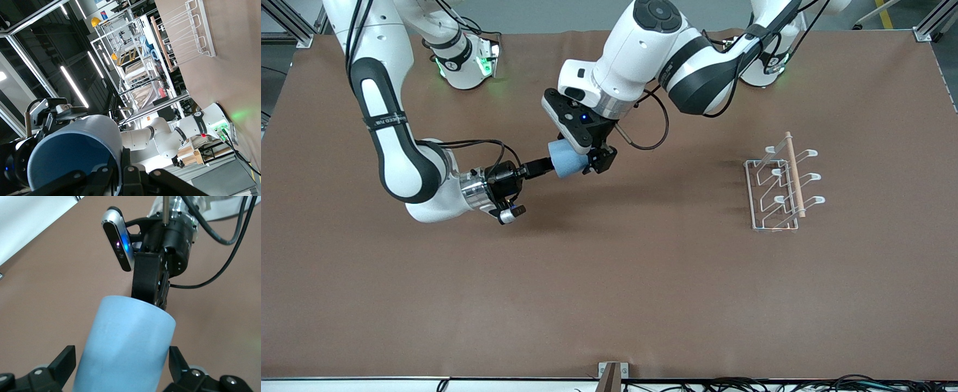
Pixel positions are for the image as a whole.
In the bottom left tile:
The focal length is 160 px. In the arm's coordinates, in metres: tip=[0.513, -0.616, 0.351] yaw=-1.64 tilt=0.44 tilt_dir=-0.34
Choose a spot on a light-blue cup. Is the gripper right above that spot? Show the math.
Light-blue cup: at (126, 347)
Spot straight below the gripper: (121, 355)
Gap right in the image: about 0.002 m
Gap up in the image: about 0.007 m
Image right, in the arm's axes = (cos(yaw), sin(yaw)) = (cos(-1.64), sin(-1.64)) = (-0.069, -0.998)
Image up, in the arm's axes = (-sin(yaw), cos(yaw)) = (0.998, -0.069)
Move = gap right * image right + gap up * image up = 0.002 * (-0.069, -0.998) + 0.007 * (0.998, -0.069) = (0.007, -0.002) m
Target = tip + move = (0.513, -0.616) + (0.007, -0.002) = (0.520, -0.618) m
Length of the move = sqrt(0.007^2 + (-0.002)^2) = 0.007 m
Lined up (within 0.02 m)? 0.007 < 0.02, so yes
